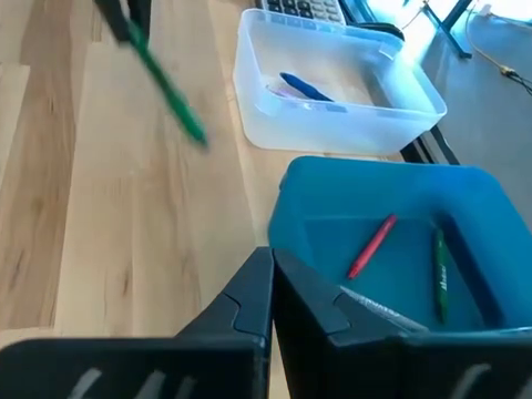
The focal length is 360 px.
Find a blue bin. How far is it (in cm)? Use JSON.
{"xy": [340, 194], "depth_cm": 28.4}
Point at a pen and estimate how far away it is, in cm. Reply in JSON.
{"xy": [360, 262], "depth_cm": 28.2}
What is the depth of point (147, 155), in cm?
29.5
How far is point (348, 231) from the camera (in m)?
0.303
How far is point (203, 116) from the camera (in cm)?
33.8
